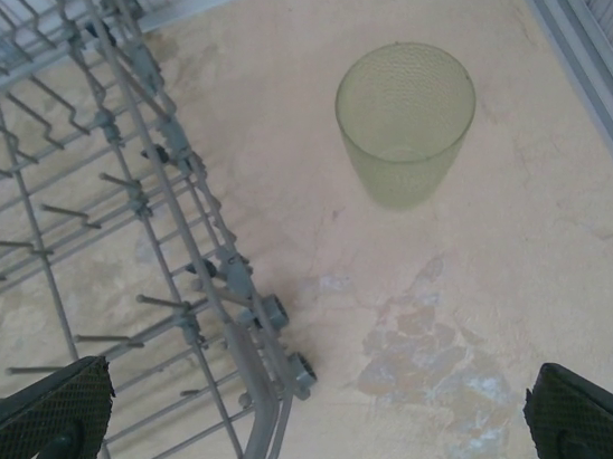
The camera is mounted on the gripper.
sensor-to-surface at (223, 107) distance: 41 centimetres.
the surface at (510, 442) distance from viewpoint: 29 centimetres.
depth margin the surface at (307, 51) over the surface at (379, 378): 9 centimetres.
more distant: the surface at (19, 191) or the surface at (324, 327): The surface at (19, 191).
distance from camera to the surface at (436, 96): 28 centimetres.
